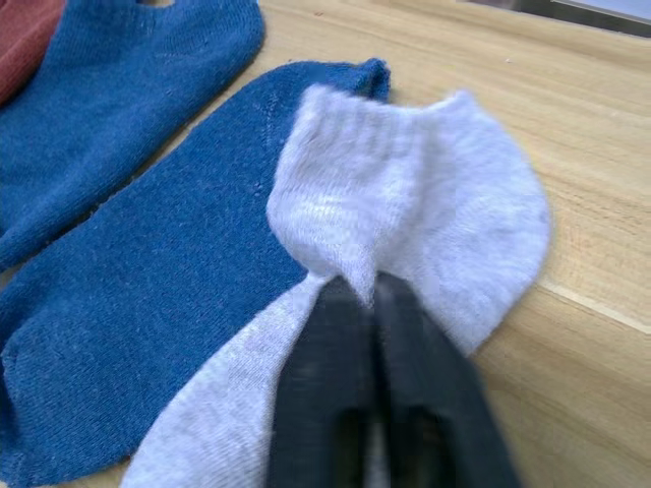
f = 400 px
Query: Need the farther of the surface at [436, 332] and the light grey sock at [407, 224] from the camera.
Result: the light grey sock at [407, 224]
Query: Find the depth of the surface at [371, 201]. (in mm) A rough figure will do. Don't use digits.
Result: one hundred two millimetres
Query: Which object lies further away from the lens, the surface at [368, 314] or the surface at [530, 21]?
Result: the surface at [530, 21]
